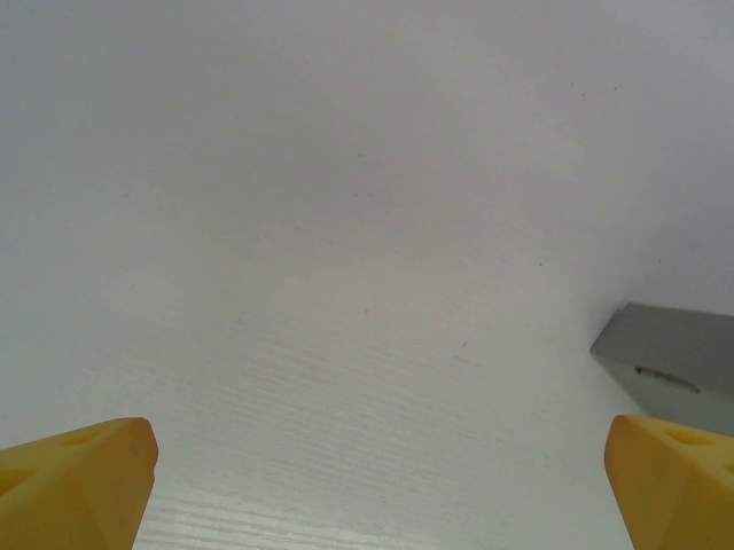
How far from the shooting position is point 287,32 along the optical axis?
21.4 centimetres

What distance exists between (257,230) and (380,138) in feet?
0.257

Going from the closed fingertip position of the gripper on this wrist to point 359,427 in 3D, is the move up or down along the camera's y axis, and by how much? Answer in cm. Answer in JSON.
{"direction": "down", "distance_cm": 3.9}

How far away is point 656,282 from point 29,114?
346 millimetres

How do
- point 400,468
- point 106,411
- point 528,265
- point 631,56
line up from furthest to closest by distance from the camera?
point 631,56 > point 528,265 > point 400,468 > point 106,411

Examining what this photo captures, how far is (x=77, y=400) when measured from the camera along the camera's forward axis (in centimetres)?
17.7

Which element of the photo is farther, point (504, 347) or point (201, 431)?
point (504, 347)

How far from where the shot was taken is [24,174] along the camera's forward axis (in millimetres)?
176

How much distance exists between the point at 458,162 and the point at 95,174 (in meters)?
0.173

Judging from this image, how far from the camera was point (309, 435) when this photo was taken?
8.12 inches

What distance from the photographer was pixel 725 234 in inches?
12.22

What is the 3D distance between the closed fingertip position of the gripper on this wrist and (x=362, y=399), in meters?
0.126

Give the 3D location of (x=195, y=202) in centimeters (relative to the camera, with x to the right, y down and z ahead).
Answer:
(-7.3, -3.2, 19.6)

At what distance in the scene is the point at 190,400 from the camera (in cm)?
19.1

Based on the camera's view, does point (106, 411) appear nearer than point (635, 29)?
Yes

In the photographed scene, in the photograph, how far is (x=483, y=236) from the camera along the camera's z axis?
0.244m

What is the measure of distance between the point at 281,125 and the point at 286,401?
0.128m

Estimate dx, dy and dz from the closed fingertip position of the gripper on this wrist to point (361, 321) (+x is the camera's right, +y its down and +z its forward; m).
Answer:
(-0.003, -0.012, 0.125)

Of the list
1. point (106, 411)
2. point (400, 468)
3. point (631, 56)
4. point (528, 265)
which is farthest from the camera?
point (631, 56)

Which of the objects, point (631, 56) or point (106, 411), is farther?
point (631, 56)

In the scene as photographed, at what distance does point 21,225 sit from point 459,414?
0.214 m

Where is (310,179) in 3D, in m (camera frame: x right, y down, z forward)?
(-0.025, -0.046, 0.214)

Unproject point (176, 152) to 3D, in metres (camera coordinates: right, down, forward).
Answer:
(-0.081, -0.053, 0.195)

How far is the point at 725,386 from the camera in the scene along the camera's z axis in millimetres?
182

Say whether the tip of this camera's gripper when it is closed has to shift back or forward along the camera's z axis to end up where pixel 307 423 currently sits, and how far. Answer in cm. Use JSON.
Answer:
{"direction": "forward", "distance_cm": 11.3}

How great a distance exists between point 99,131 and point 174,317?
84 millimetres

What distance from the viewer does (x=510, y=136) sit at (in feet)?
0.834
